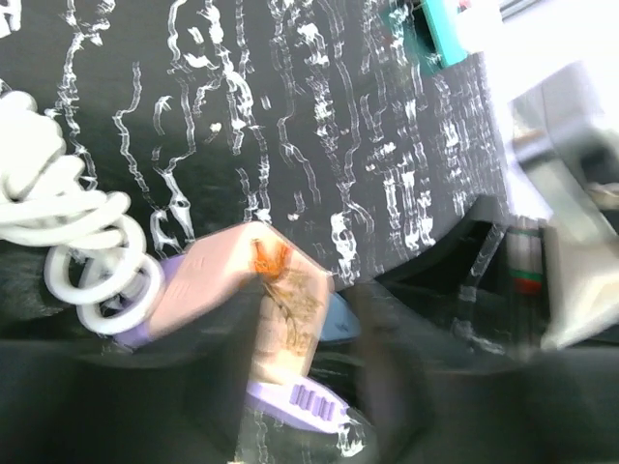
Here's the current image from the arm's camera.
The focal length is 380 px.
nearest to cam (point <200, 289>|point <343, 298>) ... Point <200, 289>
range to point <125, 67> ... 22 cm
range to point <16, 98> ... 17 cm
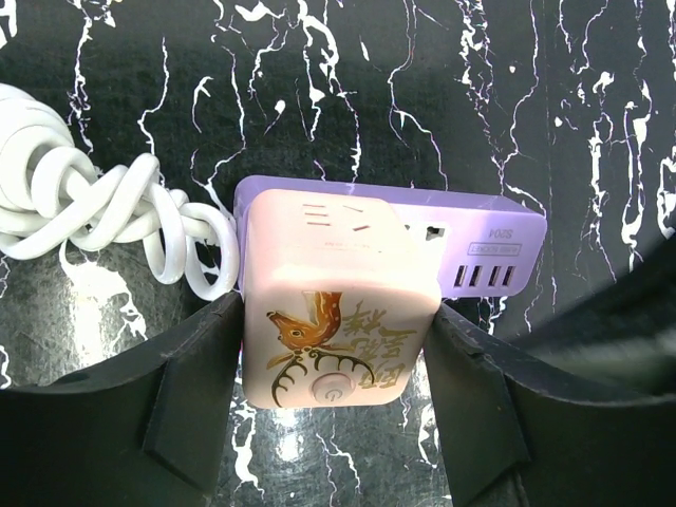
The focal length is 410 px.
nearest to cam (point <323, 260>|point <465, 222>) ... Point <323, 260>
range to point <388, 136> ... 23 cm
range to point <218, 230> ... 18 cm
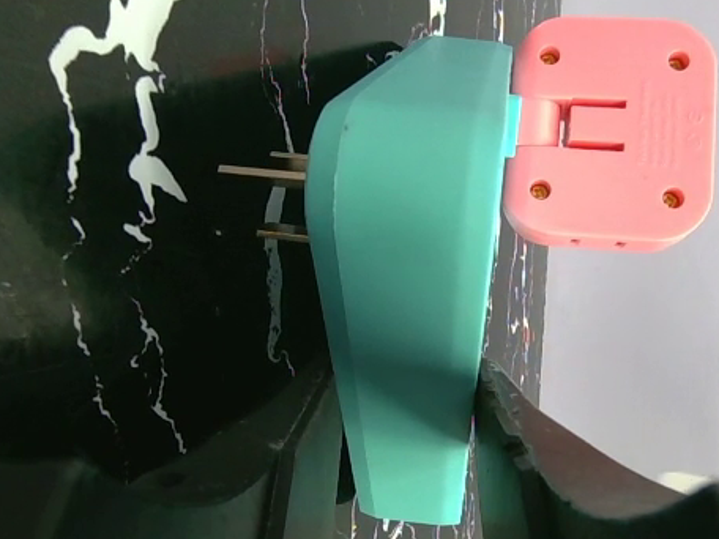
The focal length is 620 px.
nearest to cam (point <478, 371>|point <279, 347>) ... Point <478, 371>
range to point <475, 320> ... 11 cm
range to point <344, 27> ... 17 cm
